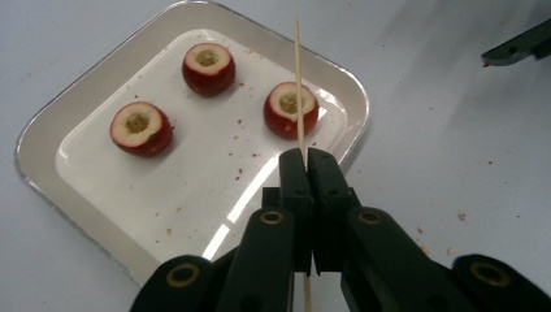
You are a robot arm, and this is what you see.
Query: Find the true width of the cored fruit at [209, 64].
Options: 6 cm | 1 cm | 13 cm | 3 cm
Result: 3 cm
Query: Please tell me the depth of the white tray as seen from the camera.
Options: 15 cm | 3 cm | 31 cm | 7 cm
Result: 15 cm
Query: Tell me the distance from the viewpoint to the cored fruit at [209, 64].
Options: 17 cm | 5 cm | 29 cm | 10 cm
Result: 17 cm
